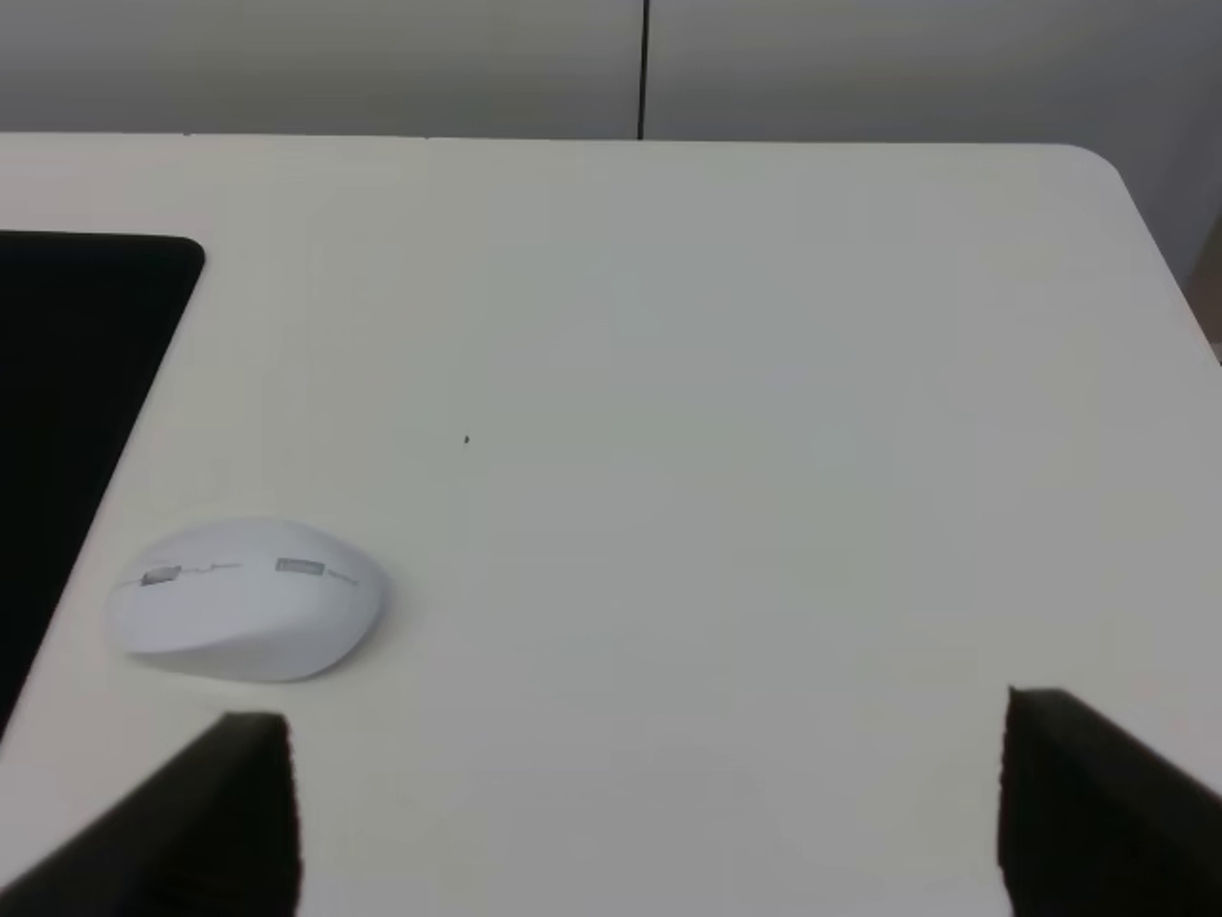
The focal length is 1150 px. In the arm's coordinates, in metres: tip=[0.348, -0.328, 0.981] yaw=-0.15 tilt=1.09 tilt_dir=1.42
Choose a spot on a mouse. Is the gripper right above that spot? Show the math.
Mouse: pixel (251, 600)
Spot straight below the gripper: below the image
Offset right in the image ≈ -0.122 m
Offset up in the image ≈ 0.160 m
Image right, in the arm's axes = (cos(yaw), sin(yaw)) = (cos(-0.15), sin(-0.15)) = (0.989, -0.149)
Image up, in the arm's axes = (-sin(yaw), cos(yaw)) = (0.149, 0.989)
Move = offset right · image right + offset up · image up = -0.122 · (0.989, -0.149) + 0.160 · (0.149, 0.989) = (-0.097, 0.176) m
Target = tip + move = (0.348, -0.328) + (-0.097, 0.176) = (0.251, -0.152) m
Length of the move = √((-0.097)² + 0.176²) = 0.201 m
Lined up (within 0.02 m)? 0.201 ≥ 0.02, so no
